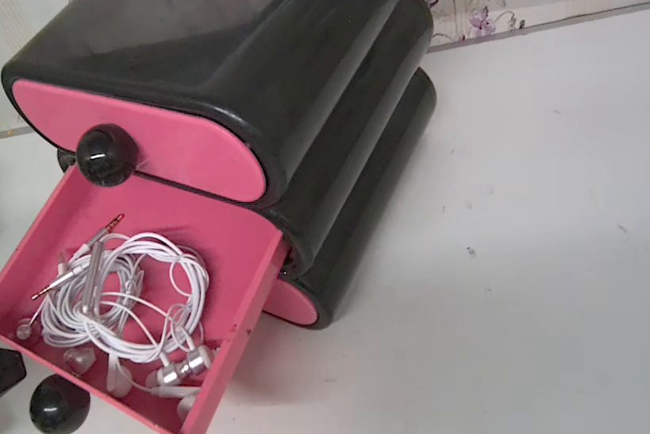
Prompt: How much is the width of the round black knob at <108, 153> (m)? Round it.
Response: 0.03 m.

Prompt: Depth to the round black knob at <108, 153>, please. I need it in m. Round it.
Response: 0.27 m.

